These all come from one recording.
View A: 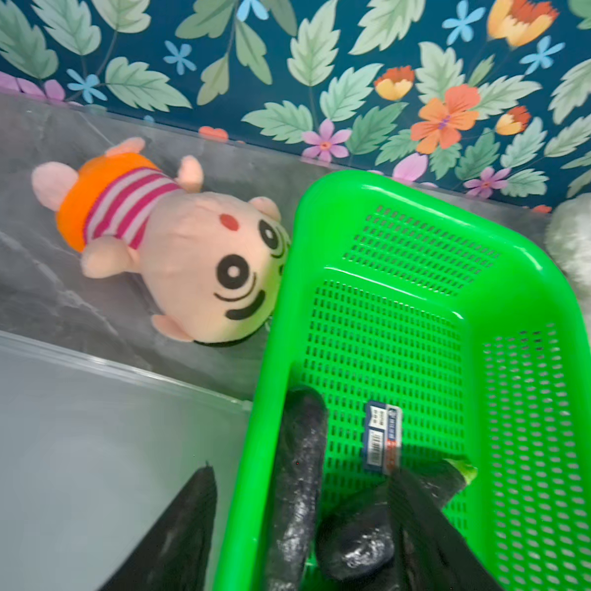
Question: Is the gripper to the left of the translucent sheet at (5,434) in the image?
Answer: No

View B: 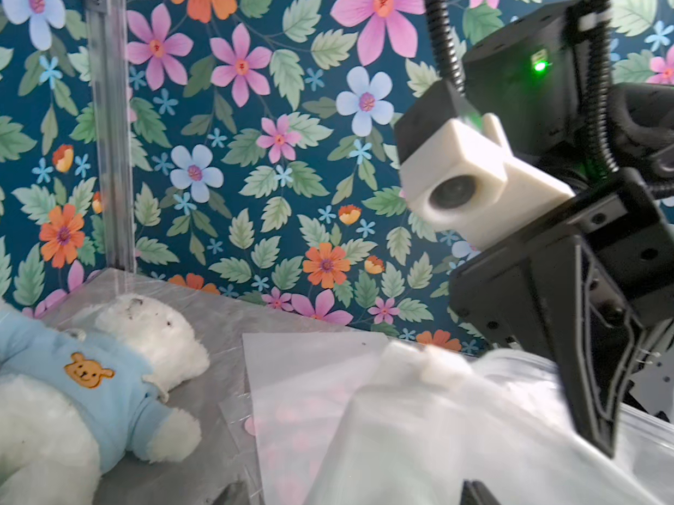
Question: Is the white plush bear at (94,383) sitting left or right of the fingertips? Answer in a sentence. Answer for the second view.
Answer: It's left for the white plush bear at (94,383).

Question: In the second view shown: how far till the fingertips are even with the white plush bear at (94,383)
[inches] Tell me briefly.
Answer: 7.8 inches forward.

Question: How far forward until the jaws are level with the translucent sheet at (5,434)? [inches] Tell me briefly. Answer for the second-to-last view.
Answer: 3.7 inches or so.

